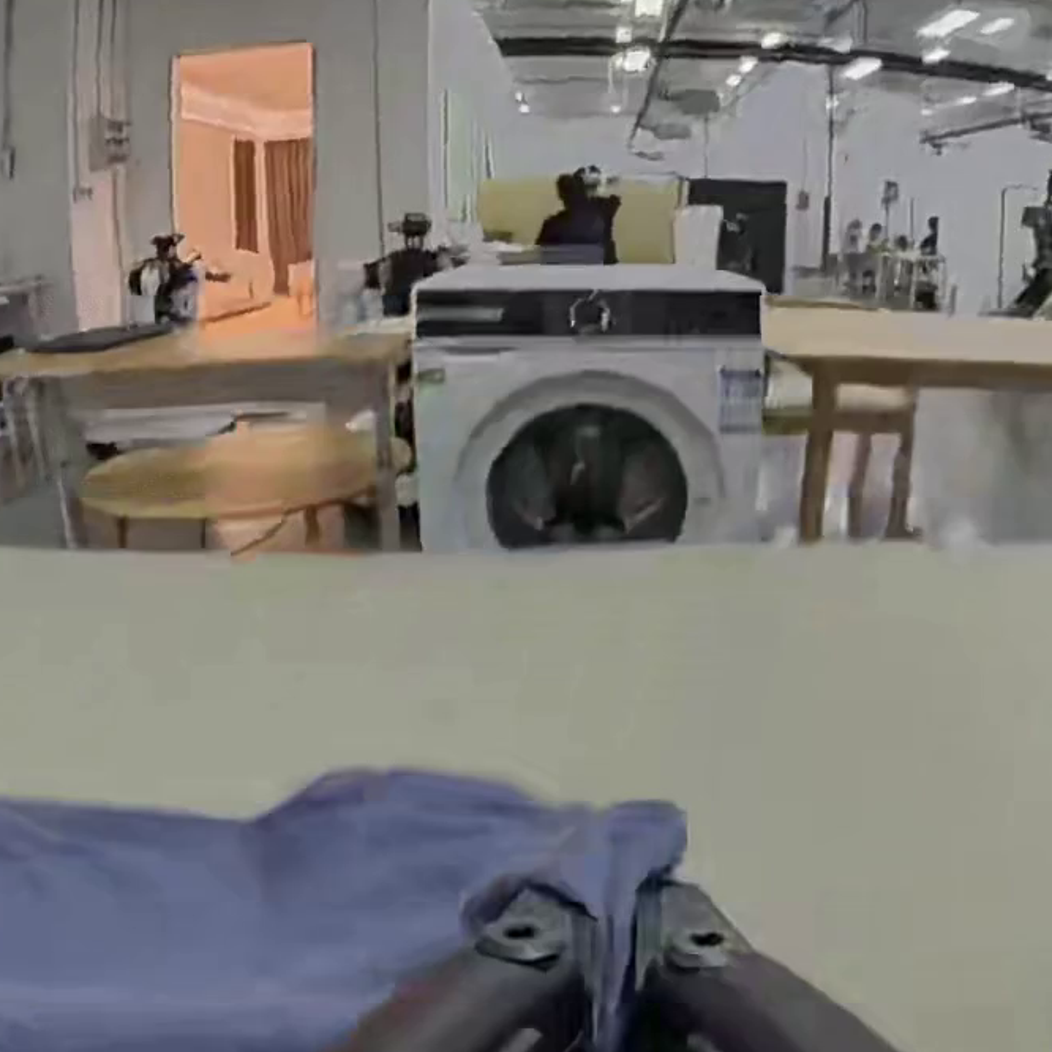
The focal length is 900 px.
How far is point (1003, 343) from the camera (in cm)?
168.0
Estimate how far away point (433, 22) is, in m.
5.76
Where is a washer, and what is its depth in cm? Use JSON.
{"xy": [583, 400], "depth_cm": 148.4}
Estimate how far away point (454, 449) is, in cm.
150.4
